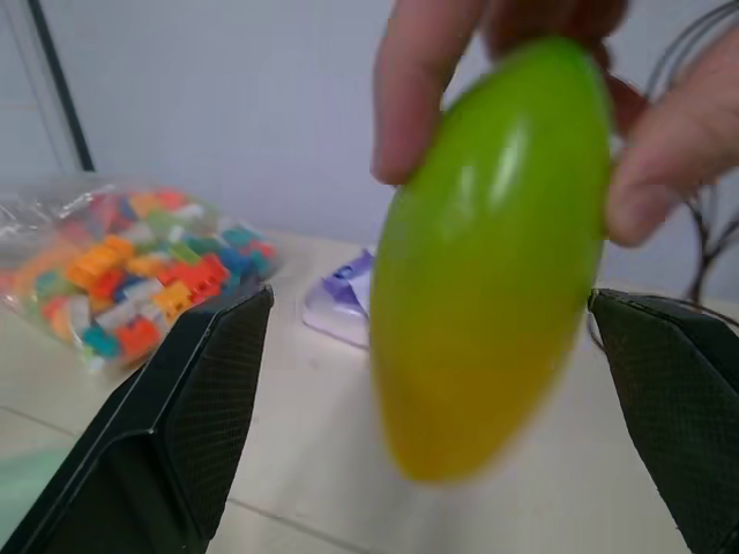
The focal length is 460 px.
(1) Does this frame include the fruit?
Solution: yes
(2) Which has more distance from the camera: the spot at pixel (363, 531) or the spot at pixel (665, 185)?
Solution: the spot at pixel (363, 531)
